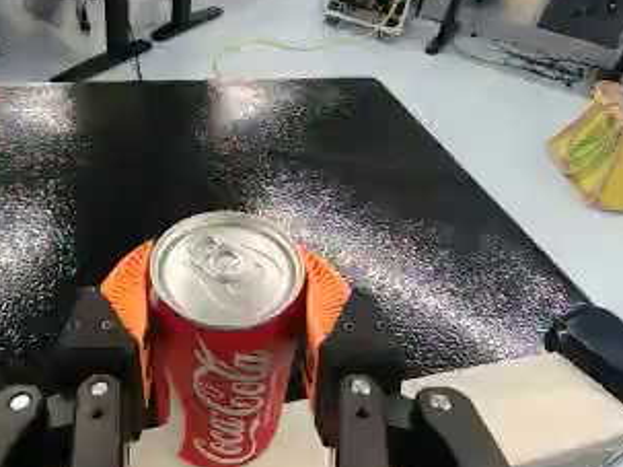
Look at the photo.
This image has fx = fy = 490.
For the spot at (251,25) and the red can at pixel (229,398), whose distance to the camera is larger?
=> That would be the spot at (251,25).
